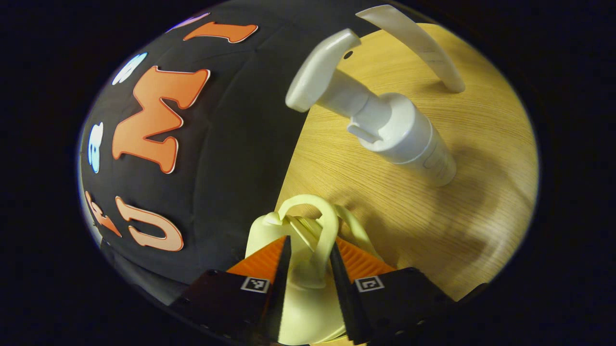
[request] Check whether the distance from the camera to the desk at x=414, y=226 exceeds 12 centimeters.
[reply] Yes.
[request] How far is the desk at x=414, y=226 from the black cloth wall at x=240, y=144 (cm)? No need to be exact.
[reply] 53 centimeters.
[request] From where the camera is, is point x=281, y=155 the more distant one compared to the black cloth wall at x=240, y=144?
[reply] Yes.
